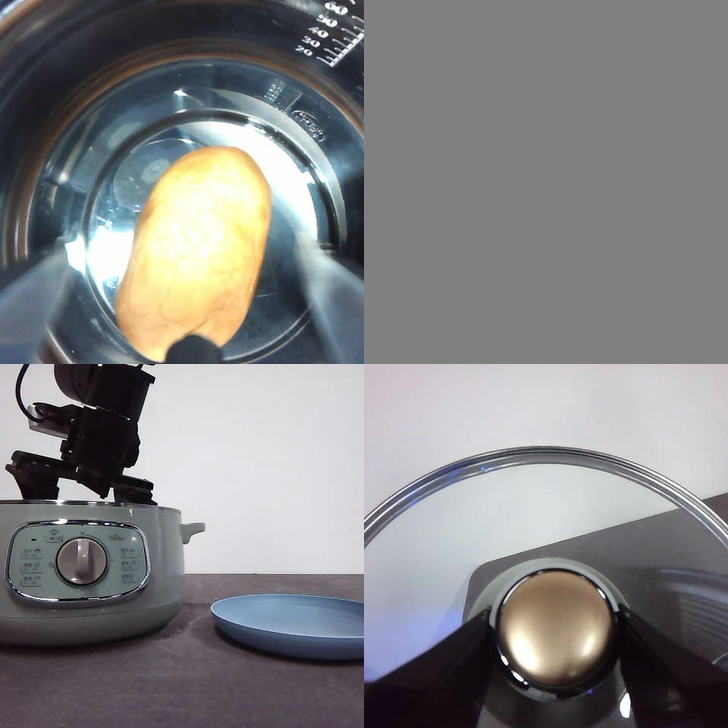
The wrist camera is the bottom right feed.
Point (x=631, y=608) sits 0.27 m from the camera.
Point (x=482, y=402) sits 0.65 m from the camera.
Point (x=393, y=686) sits 0.07 m from the camera.
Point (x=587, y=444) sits 0.70 m from the camera.
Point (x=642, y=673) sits 0.10 m from the camera.
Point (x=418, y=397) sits 0.63 m from the camera.
